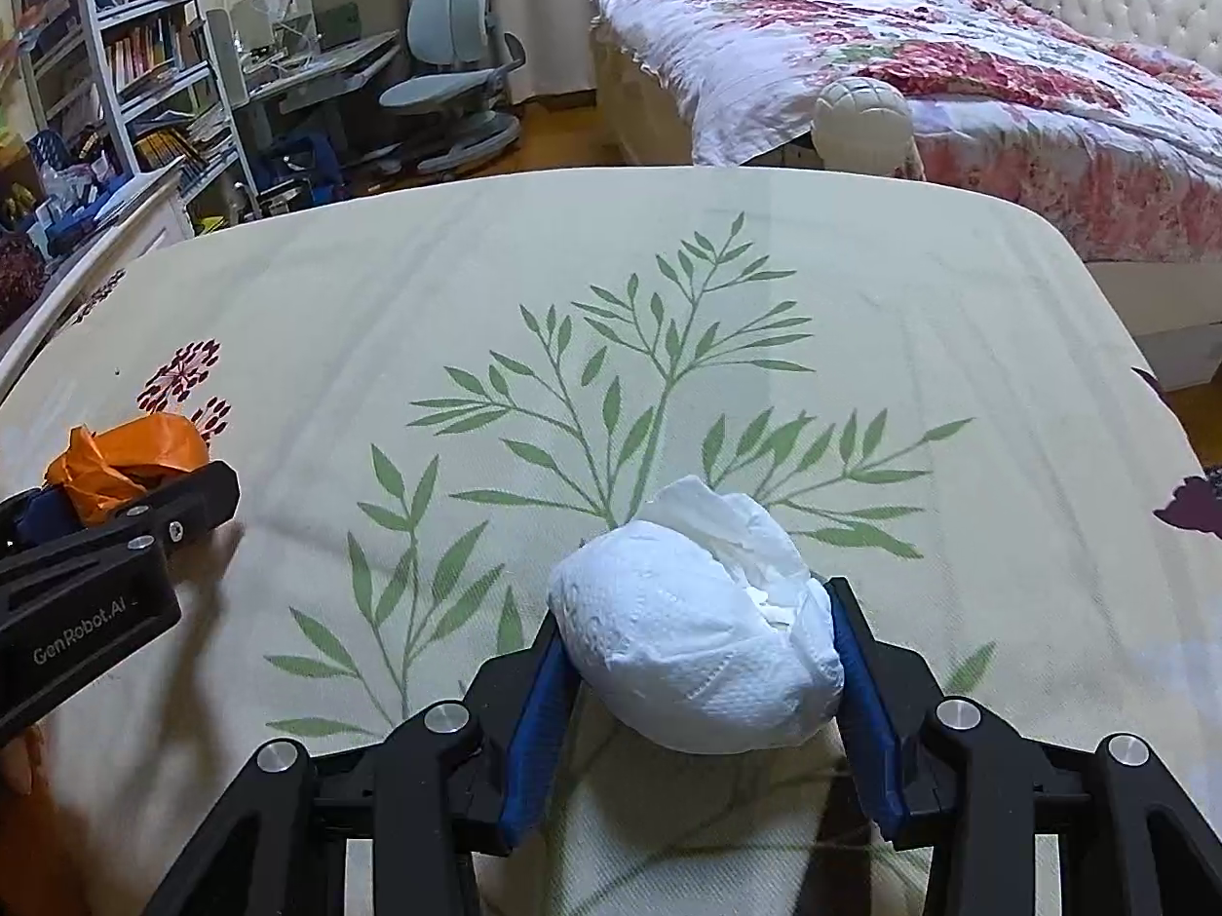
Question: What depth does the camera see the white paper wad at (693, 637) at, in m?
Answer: ~0.085 m

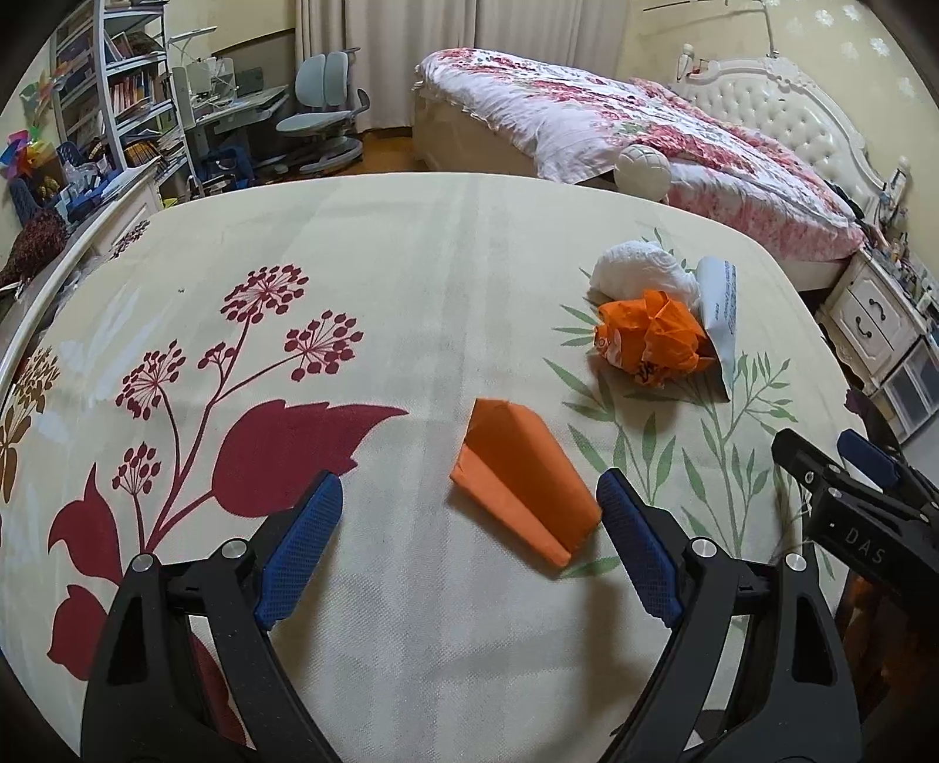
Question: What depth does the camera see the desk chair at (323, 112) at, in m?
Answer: ~1.711 m

